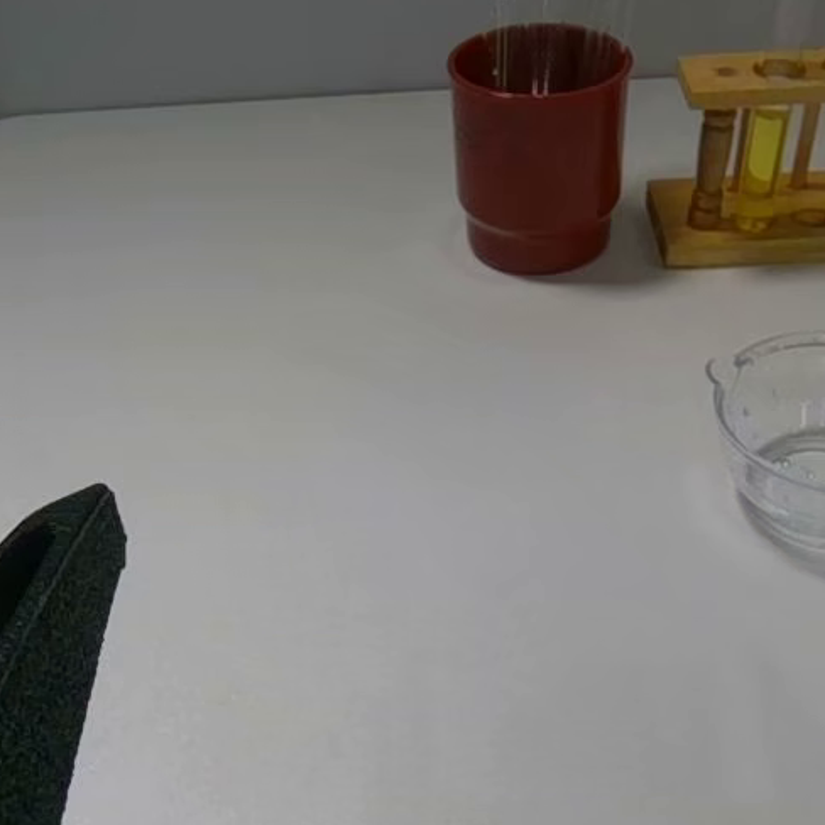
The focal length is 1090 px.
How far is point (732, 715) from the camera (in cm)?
33.6
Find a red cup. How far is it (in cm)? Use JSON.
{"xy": [538, 114], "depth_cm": 45.5}
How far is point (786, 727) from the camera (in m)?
0.332
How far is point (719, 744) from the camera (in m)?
0.328
